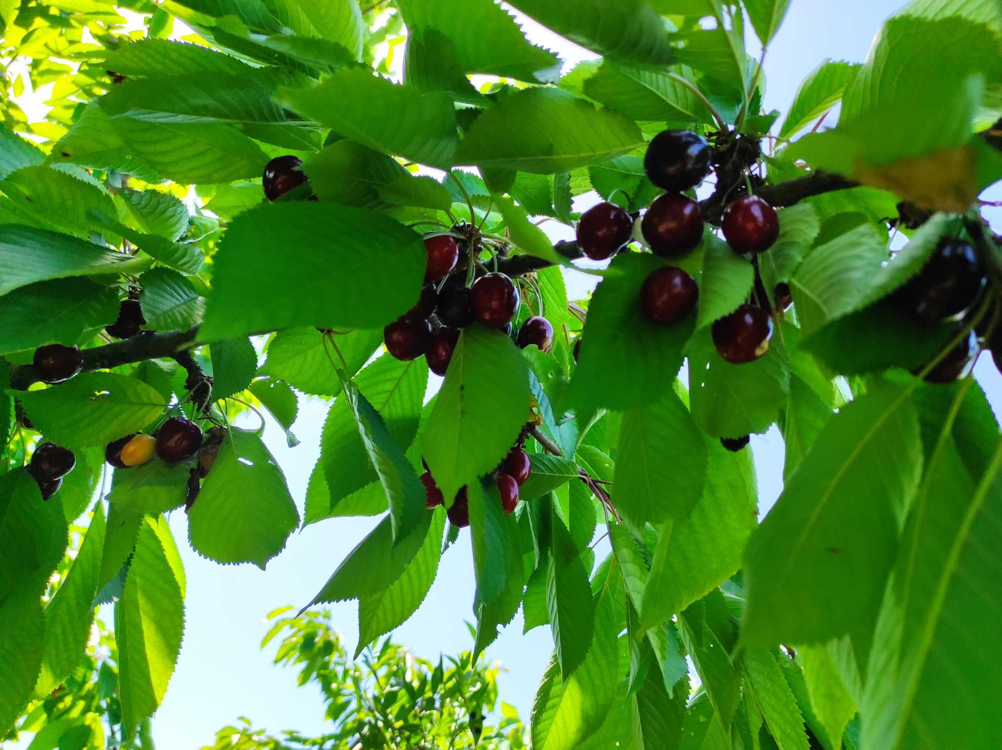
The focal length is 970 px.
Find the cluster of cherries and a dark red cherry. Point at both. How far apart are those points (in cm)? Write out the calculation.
Cluster of cherries: pixel (501, 477), depth ≈ 46.7 cm
Dark red cherry: pixel (944, 284), depth ≈ 27.1 cm
Gap in the image plane ≈ 14.4 cm
Depth gap = 46.7 − 27.1 = 19.6 cm
Straight-line distance = √(gap in the image plane² + depth gap²) = √(14.4² + 19.6²) = 24.3 cm
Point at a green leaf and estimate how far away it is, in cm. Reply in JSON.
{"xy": [834, 527], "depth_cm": 26.2}
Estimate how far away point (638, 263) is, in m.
0.339
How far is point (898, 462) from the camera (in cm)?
27.0
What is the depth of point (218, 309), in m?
0.283
